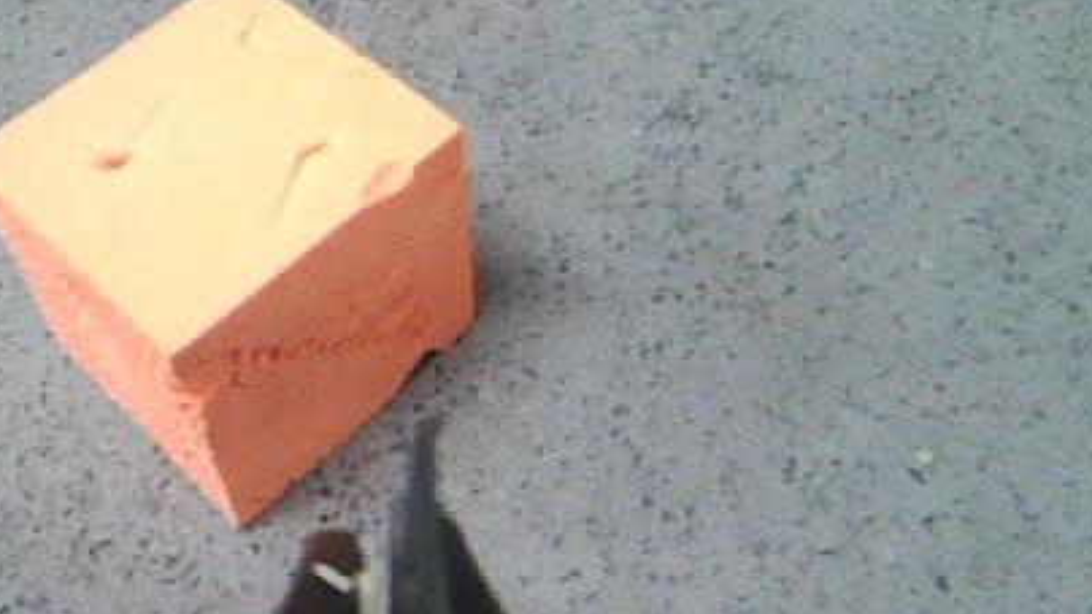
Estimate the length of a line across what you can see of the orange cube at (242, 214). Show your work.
Physical size ≈ 8.1 cm
Edge pixels: (106, 58), (395, 390)
Size in the image = √((395 − 106)² + (390 − 58)²) = 440 px
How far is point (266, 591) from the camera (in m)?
0.237
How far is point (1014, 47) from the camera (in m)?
0.295
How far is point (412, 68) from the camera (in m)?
0.310
